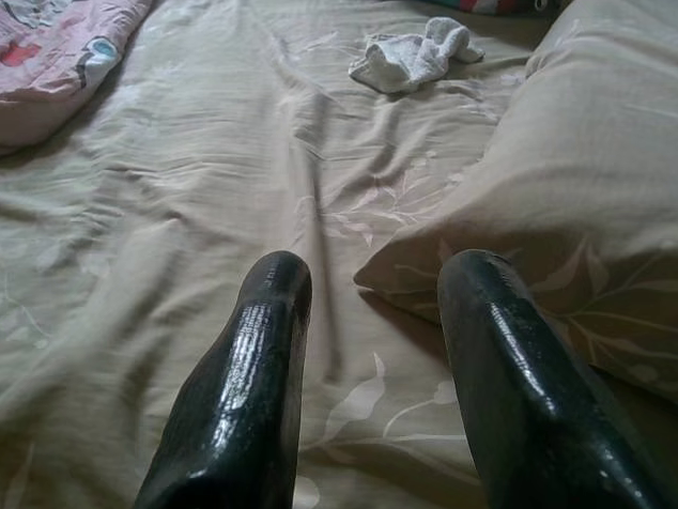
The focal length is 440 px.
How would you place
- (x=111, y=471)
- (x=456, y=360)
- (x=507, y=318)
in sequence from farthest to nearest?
1. (x=111, y=471)
2. (x=456, y=360)
3. (x=507, y=318)

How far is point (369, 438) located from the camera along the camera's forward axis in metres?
0.25

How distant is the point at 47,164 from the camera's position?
1.533 ft

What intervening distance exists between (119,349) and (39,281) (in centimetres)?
12.7

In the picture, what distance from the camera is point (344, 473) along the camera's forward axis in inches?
9.57

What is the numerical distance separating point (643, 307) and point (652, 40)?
0.30 meters

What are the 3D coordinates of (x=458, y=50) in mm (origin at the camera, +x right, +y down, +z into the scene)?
(162, -276, 582)

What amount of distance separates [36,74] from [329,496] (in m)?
0.66

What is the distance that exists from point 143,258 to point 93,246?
5.7 cm

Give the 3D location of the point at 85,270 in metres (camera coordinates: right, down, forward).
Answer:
(-0.210, 0.013, 0.359)

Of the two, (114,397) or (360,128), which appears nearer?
(114,397)

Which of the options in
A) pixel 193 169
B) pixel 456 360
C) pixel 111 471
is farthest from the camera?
pixel 193 169

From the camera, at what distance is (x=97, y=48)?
1.910 ft

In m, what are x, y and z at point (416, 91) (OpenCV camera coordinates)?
(0.098, -0.206, 0.545)

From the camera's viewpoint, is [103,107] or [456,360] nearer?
[456,360]

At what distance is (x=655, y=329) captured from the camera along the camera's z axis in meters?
0.22

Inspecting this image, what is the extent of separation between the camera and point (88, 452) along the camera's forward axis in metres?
0.25

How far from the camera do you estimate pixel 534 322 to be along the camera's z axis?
0.223 ft

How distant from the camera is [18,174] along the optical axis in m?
0.46

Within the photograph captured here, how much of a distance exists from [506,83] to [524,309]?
559mm

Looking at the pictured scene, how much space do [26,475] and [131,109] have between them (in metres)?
0.43

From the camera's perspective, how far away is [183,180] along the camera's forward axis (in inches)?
17.12
